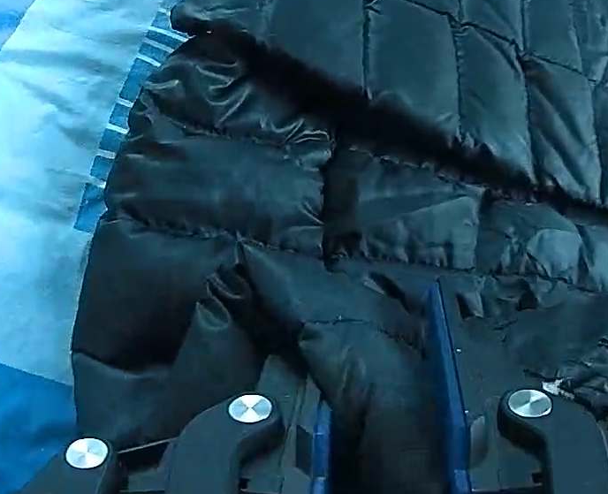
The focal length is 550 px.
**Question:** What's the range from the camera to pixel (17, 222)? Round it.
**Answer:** Approximately 13 centimeters.

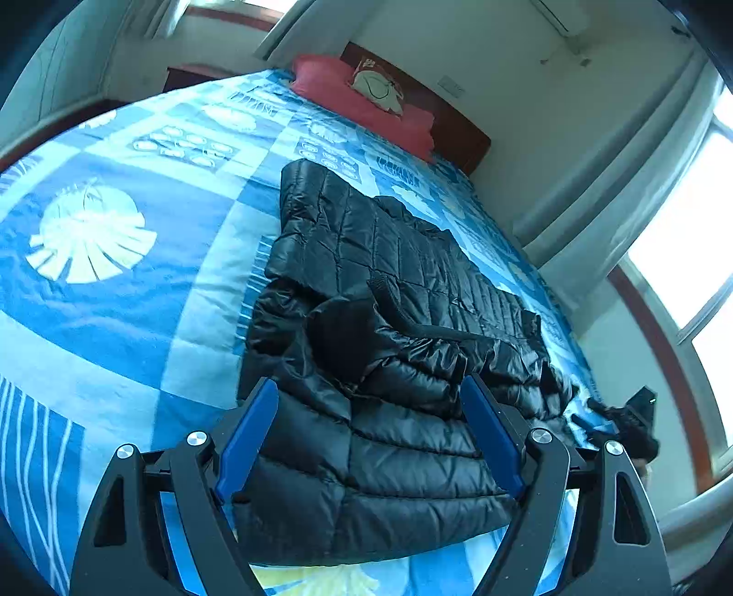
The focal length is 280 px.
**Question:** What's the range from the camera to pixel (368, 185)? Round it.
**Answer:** Approximately 56 centimeters.

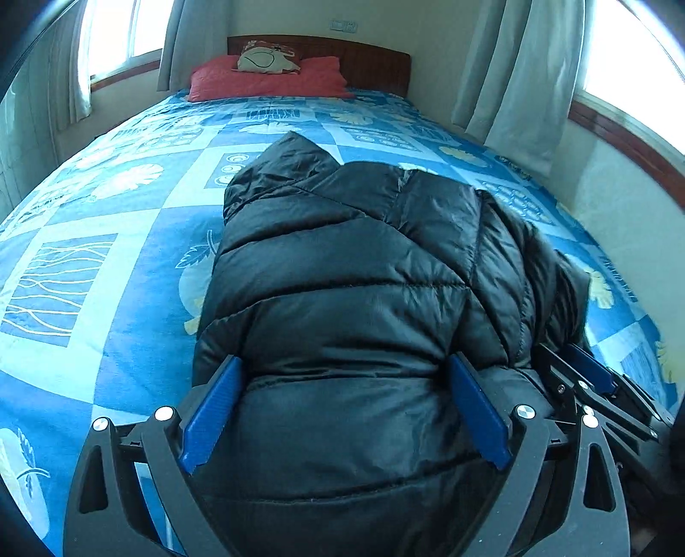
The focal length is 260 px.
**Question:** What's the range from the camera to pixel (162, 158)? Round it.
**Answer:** Approximately 34 centimeters.

